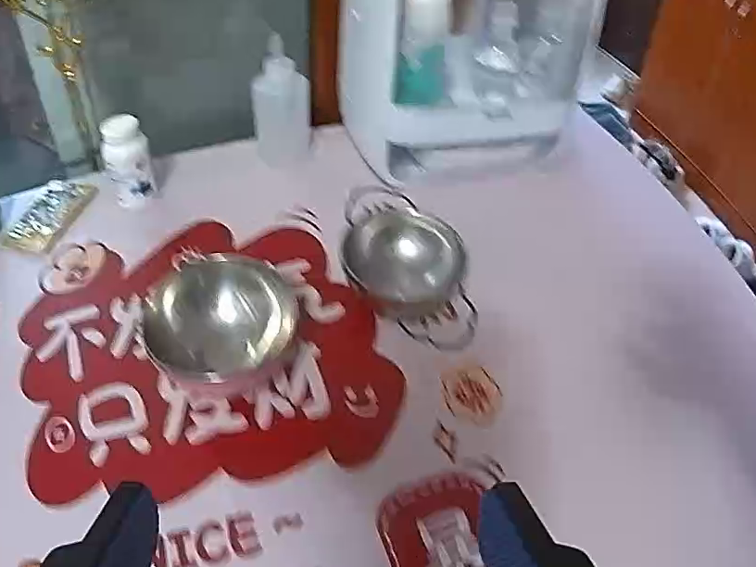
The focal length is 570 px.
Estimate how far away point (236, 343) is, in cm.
45.3
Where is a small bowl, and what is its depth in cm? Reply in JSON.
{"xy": [220, 322], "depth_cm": 45.8}
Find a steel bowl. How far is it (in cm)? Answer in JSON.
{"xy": [405, 259], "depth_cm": 50.0}
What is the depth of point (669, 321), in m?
0.508
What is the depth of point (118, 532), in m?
0.095
